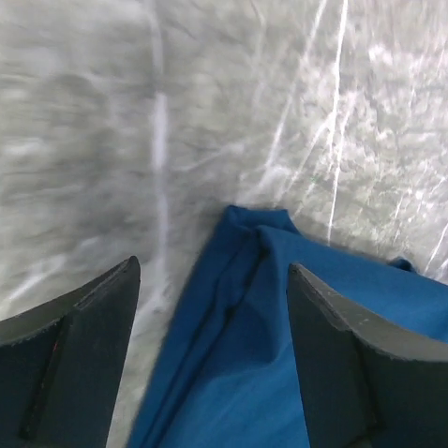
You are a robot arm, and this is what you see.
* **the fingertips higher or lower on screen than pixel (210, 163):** lower
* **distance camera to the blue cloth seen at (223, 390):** 0.22m
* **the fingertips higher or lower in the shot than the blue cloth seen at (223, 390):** higher
